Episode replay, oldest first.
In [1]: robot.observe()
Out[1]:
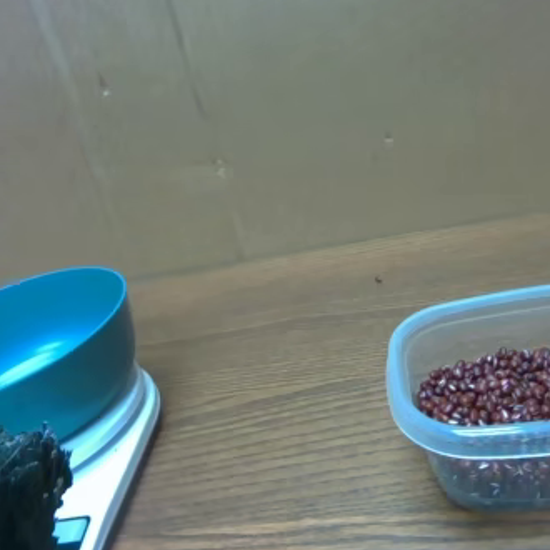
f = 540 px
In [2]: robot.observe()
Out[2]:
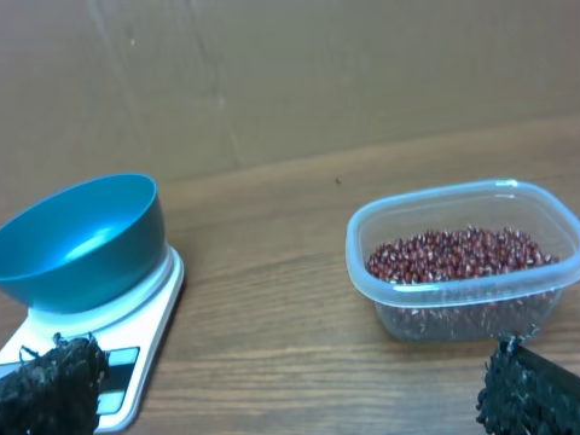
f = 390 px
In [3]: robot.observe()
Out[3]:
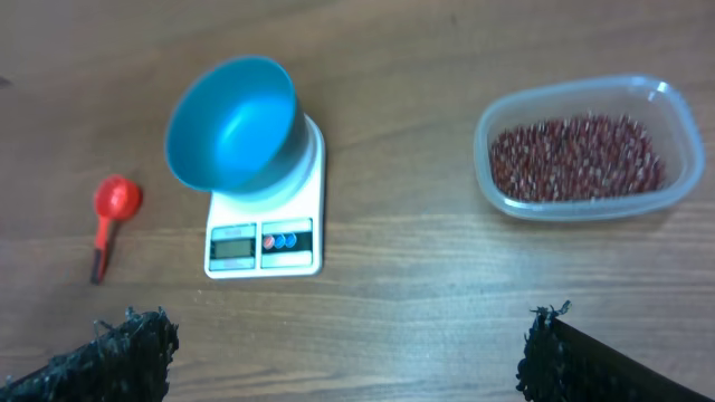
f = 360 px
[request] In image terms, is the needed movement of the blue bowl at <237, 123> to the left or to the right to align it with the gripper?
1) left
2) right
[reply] 2
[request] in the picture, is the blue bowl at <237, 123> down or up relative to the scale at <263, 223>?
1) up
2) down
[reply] 1
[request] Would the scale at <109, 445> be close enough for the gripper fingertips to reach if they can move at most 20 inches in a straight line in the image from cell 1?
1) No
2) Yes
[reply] 2
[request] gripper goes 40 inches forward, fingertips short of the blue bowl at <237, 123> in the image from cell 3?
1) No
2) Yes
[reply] 1
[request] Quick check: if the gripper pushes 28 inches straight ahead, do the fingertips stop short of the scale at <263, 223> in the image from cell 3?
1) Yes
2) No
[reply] 2
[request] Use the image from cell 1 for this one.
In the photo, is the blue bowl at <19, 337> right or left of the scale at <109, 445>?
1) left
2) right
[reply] 1
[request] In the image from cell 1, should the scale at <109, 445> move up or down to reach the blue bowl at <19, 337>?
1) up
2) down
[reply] 1
